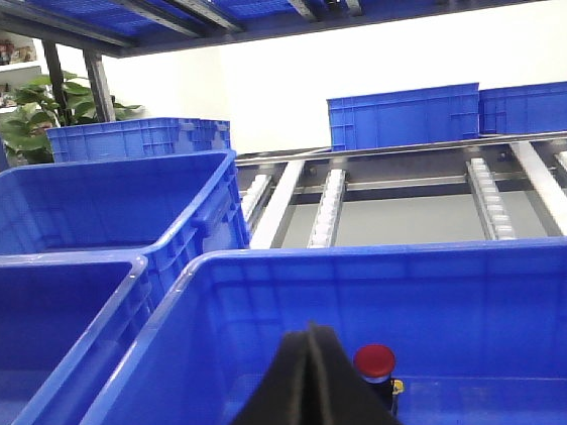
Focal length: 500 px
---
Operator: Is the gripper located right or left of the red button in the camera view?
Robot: Left
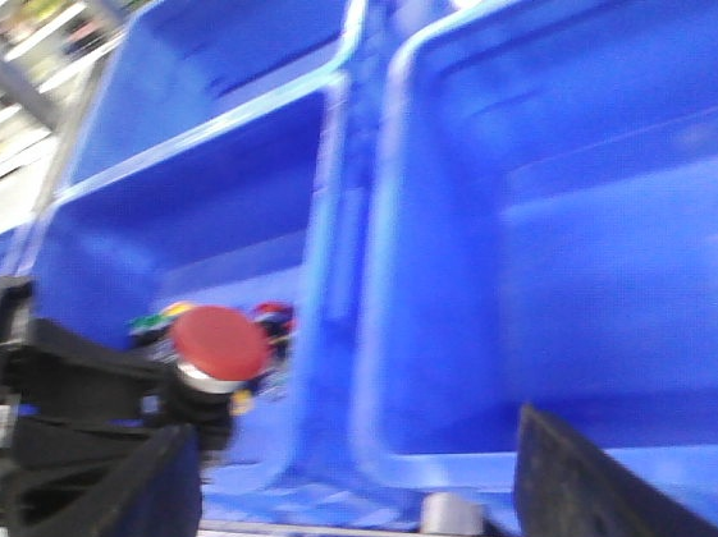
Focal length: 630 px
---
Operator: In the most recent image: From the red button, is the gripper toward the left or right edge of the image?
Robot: Right
